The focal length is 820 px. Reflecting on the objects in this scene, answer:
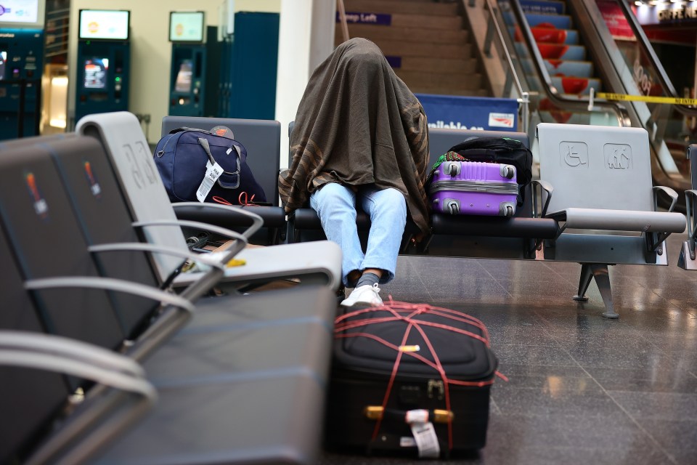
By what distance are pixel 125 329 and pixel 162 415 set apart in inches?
27.2

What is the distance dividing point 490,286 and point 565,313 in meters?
0.82

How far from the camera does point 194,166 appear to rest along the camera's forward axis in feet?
12.7

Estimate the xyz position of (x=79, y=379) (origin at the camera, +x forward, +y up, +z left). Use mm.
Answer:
(1730, -312, 571)

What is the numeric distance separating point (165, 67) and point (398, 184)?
6048 mm

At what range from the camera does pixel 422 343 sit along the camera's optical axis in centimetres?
226

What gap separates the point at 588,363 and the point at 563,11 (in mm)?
9311

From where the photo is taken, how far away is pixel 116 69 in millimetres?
9125

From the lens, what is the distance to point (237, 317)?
206 centimetres

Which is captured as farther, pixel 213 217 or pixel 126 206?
pixel 213 217

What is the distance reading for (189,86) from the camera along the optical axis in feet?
30.0

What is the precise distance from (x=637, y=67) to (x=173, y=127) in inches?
263

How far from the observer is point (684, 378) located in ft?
10.4

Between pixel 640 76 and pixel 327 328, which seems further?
pixel 640 76

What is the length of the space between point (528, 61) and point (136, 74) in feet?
14.9

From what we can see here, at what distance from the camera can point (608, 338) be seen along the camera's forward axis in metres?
3.75

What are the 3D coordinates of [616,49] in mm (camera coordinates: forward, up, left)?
(10062, 2262, -3311)

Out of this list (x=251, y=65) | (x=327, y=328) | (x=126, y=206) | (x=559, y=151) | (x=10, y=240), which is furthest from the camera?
(x=251, y=65)

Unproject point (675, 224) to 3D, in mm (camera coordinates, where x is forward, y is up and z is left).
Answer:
(4152, 39, -1666)

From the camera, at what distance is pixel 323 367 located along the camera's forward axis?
1.69m

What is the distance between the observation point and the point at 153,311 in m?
2.43

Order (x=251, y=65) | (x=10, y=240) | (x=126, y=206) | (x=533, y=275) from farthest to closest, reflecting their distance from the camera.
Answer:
(x=251, y=65) > (x=533, y=275) > (x=126, y=206) > (x=10, y=240)

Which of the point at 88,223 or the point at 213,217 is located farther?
the point at 213,217
